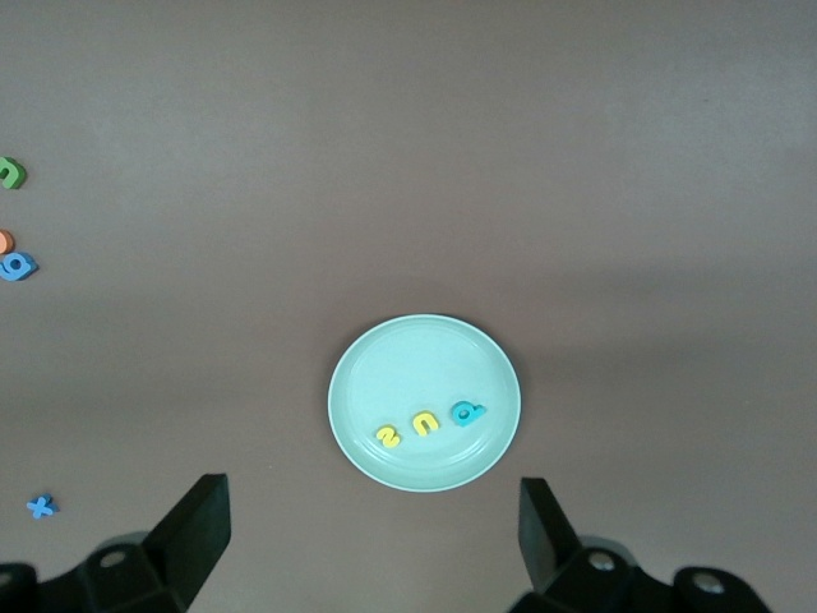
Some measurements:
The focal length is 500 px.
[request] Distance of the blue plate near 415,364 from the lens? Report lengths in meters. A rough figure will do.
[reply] about 0.52 meters
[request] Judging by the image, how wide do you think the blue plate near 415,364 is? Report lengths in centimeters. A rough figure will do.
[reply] about 20 centimeters
